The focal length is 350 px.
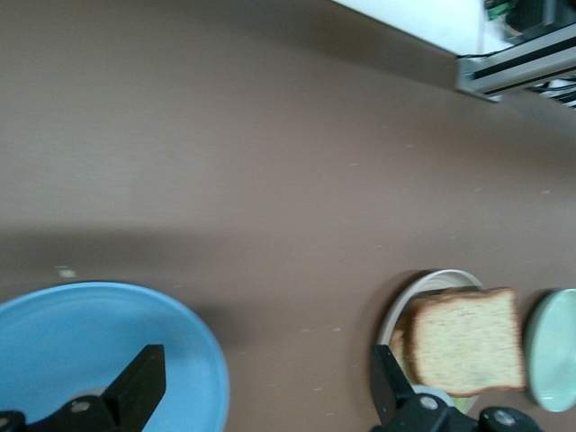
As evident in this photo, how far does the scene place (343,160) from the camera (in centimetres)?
36.2

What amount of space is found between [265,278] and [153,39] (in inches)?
8.69

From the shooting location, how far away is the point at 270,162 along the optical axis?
32.3cm

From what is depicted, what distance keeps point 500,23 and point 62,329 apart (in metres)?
0.624

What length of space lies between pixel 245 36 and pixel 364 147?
162 mm

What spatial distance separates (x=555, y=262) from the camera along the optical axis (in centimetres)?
57.6

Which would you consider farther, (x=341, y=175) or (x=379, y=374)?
(x=341, y=175)

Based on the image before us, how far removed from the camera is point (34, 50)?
9.29 inches

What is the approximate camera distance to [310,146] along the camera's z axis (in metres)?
0.342

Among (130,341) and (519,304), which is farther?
(519,304)

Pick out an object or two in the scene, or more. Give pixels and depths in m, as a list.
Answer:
- blue plate (91, 342): 0.254 m
- sandwich (468, 340): 0.386 m

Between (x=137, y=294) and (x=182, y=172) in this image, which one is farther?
(x=182, y=172)

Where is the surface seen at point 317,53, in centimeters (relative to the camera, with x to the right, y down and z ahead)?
(2.5, -16.4, 34.1)

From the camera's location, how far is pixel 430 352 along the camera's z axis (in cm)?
37.3

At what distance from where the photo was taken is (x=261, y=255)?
1.060 feet

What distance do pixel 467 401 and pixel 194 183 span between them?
0.424 metres

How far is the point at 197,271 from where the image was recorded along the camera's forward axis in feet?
0.970

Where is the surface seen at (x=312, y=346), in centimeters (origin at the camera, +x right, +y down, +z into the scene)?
(2.2, 12.9, 35.5)
